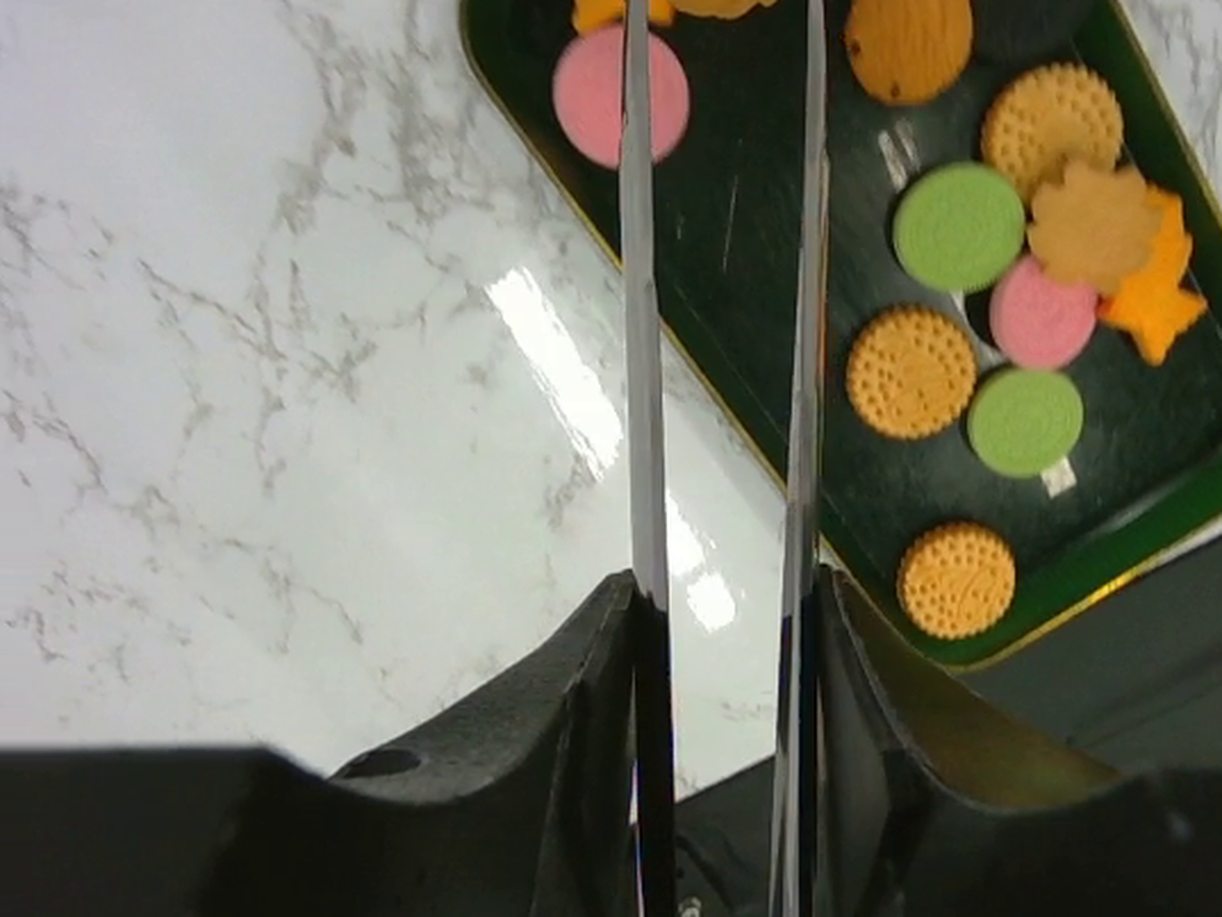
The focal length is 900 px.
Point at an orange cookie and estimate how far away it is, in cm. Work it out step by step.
Position in the image: (909, 26)
Edges: (845, 28), (972, 28)
Size in pixels = 972 − 845 = 127 px
Physical size ≈ 4.1 cm
Distance = focal length × physical size ÷ size in pixels = 900 × 4.1 ÷ 127 = 29.1 cm
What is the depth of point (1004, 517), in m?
0.364
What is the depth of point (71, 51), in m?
0.293
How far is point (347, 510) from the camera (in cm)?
35.0
